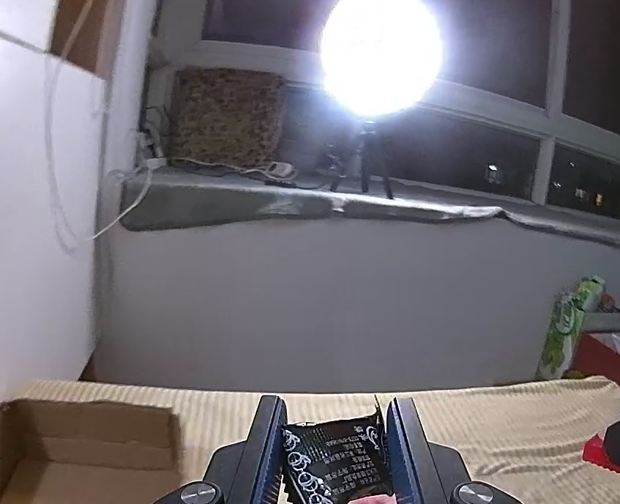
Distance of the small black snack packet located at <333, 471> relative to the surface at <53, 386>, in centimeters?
46.3 centimetres

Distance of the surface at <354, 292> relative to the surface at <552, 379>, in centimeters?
61.1 centimetres

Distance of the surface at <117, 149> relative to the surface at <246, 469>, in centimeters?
93.0 centimetres

